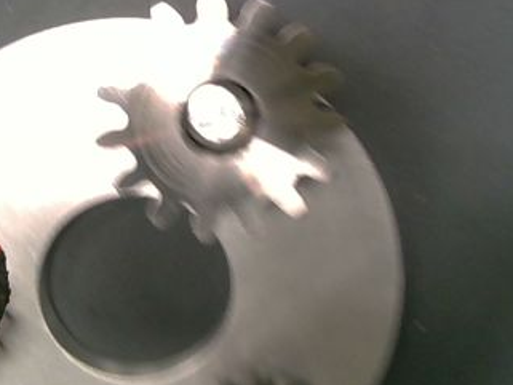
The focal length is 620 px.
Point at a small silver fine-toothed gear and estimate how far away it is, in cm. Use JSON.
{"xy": [230, 115], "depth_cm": 12.4}
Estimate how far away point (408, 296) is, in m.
0.17
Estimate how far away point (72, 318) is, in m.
0.16
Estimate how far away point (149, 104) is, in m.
0.12
